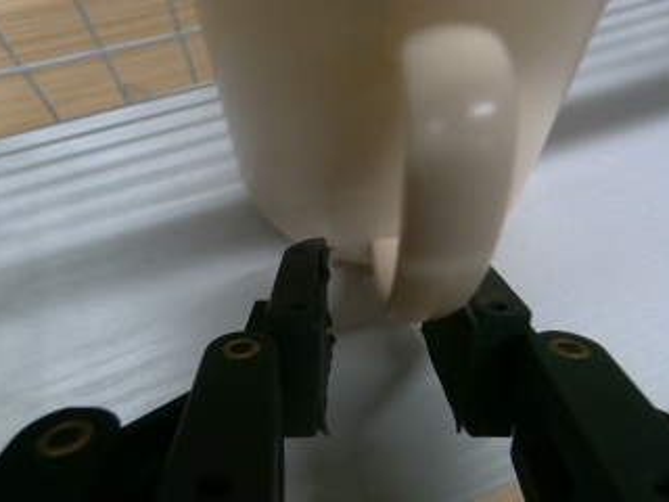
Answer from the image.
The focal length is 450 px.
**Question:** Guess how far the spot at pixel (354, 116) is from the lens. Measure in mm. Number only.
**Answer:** 65

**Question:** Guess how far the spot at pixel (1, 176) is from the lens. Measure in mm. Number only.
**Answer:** 144

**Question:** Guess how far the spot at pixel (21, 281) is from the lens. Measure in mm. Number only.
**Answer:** 125

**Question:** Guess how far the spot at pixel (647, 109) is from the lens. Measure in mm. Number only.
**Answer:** 151

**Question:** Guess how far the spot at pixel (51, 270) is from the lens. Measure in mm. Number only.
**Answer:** 126

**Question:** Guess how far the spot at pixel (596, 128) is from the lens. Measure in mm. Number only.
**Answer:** 148

